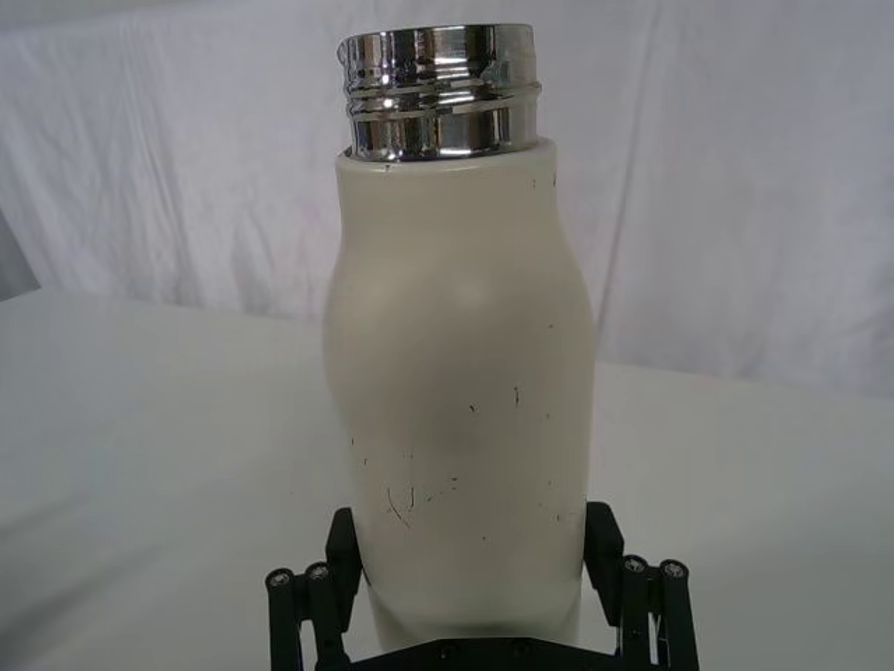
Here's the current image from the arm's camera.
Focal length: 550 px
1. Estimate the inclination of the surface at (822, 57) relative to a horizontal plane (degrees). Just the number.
89
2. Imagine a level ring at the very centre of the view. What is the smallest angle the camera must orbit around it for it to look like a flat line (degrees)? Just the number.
25
